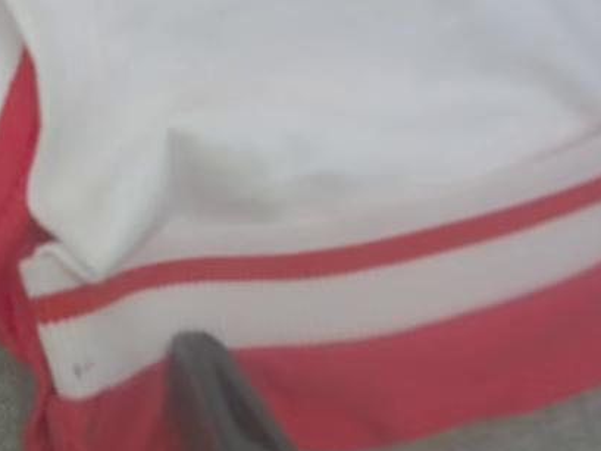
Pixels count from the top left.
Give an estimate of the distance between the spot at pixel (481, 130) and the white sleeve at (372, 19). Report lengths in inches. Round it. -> around 1 in
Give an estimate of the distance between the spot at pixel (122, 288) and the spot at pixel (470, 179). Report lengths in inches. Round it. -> around 2 in
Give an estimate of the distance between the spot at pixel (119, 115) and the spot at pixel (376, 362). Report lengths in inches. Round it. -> around 2 in
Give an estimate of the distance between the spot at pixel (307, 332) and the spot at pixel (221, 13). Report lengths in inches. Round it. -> around 2 in
